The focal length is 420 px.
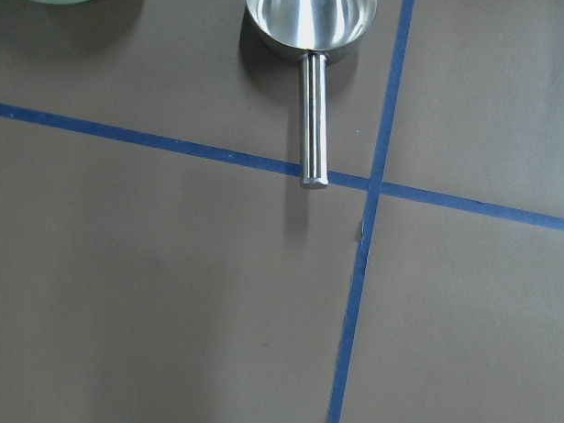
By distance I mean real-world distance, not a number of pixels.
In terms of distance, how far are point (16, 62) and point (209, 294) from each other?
23.3 centimetres

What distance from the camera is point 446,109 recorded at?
351 mm

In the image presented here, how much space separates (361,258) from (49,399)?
256 millimetres

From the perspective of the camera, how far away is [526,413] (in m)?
0.340

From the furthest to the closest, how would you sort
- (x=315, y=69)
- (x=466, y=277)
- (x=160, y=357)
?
(x=466, y=277)
(x=160, y=357)
(x=315, y=69)

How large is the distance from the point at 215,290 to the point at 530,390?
26.5 cm

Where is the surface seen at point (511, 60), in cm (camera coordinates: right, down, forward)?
(19.4, -12.8, 35.8)

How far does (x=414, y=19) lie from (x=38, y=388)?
0.412 m

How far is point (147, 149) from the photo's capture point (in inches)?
12.98

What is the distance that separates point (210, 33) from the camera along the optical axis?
33.9cm

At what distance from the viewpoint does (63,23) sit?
33.1 centimetres

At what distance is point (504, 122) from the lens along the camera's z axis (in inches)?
13.93

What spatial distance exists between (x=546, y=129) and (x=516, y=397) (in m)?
0.222

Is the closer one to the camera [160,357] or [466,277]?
[160,357]

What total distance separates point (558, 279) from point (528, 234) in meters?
0.044

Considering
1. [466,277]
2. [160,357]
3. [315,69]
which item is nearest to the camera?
[315,69]

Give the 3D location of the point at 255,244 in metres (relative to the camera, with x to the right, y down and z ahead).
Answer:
(-0.021, 0.026, 0.331)

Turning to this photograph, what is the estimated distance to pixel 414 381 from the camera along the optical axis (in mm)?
334

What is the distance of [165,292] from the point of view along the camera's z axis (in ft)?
1.062

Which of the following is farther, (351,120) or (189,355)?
(351,120)

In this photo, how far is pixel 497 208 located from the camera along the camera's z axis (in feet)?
1.143

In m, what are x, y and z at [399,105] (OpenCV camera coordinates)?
(0.096, -0.087, 0.348)

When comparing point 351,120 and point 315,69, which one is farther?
point 351,120
